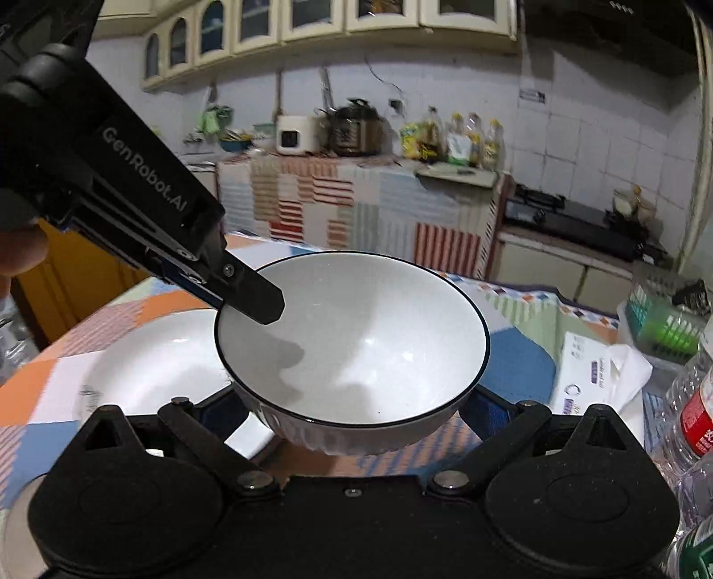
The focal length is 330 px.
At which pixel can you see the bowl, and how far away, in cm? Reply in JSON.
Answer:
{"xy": [357, 343], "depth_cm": 17.6}

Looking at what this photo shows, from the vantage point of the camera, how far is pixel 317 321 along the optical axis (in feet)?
0.57

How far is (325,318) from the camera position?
0.17 meters

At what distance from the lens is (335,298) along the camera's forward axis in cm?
17.8

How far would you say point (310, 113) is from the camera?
1.59 meters

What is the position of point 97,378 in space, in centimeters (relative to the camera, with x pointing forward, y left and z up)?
(24.2, 24.0, -6.5)

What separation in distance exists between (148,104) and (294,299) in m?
2.65

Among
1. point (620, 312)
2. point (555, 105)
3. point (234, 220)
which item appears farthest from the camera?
point (234, 220)

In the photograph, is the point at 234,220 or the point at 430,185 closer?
the point at 430,185

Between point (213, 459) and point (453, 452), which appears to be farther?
point (453, 452)

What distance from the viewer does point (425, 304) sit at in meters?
0.16

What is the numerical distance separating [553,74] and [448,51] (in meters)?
0.49

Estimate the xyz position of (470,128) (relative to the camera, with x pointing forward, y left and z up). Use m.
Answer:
(1.278, -0.535, 0.814)

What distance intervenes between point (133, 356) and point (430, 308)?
29.3cm

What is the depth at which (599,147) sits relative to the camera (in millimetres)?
1034

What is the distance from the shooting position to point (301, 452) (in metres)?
0.26

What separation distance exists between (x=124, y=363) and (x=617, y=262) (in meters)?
1.38

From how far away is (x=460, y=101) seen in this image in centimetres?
124.5
